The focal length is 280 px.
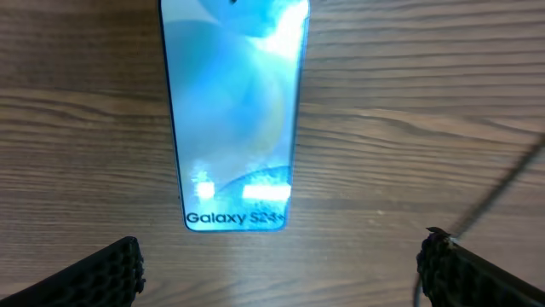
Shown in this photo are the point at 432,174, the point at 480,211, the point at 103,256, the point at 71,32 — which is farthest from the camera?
the point at 480,211

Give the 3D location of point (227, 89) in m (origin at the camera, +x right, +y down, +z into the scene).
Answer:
(-0.026, -0.036, 0.157)

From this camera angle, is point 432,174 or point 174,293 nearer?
point 432,174

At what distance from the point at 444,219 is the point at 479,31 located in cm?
14.8

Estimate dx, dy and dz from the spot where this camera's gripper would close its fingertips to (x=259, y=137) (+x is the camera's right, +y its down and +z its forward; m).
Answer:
(-0.008, -0.044, 0.077)

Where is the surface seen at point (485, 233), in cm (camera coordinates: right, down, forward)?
(19.1, 7.1, 24.7)

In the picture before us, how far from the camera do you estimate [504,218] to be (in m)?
0.240

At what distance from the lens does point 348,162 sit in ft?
0.650

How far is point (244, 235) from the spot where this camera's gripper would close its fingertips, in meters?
0.132

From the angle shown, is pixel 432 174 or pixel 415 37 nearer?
pixel 415 37

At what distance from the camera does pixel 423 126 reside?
0.191 meters

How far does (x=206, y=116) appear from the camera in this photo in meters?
0.163

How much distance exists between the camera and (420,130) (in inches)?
7.55

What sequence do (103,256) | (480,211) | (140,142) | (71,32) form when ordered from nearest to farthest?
1. (103,256)
2. (71,32)
3. (140,142)
4. (480,211)

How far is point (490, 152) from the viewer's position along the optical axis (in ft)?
0.676

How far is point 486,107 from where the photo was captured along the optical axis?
7.41 inches

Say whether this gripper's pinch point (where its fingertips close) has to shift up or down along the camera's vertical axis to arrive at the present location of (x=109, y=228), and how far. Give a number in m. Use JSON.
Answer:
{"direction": "down", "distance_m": 0.023}

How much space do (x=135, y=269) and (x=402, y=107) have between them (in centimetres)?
17.4

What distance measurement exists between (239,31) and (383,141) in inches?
4.70

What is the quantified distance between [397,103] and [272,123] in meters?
0.084

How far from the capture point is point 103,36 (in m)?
0.147

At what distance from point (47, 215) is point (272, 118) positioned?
17.7 centimetres

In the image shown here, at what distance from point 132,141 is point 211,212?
0.070 metres

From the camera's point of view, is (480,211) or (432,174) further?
(480,211)

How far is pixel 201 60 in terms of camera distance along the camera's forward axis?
0.489 ft

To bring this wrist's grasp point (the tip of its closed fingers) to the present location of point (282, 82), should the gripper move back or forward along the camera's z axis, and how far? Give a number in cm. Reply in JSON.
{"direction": "forward", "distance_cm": 6.3}

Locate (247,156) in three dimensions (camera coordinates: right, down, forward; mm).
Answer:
(-17, 2, 177)
